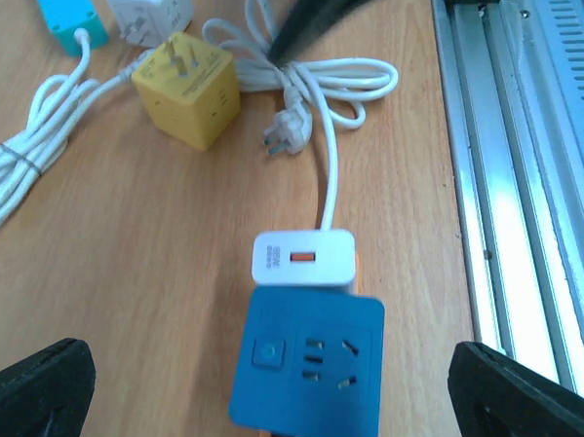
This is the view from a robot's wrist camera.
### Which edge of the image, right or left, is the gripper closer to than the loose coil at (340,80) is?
Left

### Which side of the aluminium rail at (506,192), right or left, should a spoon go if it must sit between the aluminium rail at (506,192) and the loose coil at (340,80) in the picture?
Left

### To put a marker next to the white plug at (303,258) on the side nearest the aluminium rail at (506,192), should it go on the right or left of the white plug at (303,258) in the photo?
Right

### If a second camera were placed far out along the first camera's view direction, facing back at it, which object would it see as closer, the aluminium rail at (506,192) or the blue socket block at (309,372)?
The aluminium rail

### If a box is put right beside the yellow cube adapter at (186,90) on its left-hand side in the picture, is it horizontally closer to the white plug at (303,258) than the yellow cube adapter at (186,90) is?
No

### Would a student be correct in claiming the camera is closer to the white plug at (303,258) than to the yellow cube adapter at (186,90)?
Yes

